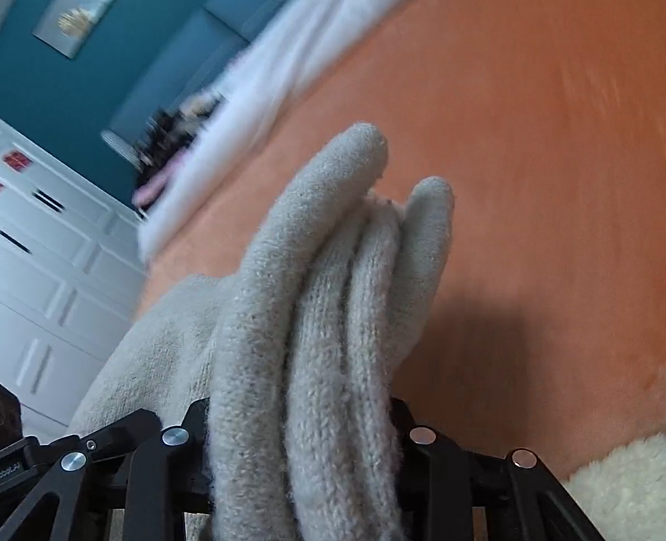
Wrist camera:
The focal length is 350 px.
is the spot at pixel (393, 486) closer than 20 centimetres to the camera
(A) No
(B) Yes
B
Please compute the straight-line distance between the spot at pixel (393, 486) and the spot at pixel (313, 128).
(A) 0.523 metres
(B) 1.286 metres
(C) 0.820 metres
C
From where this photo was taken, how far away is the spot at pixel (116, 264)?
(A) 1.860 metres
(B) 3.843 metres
A
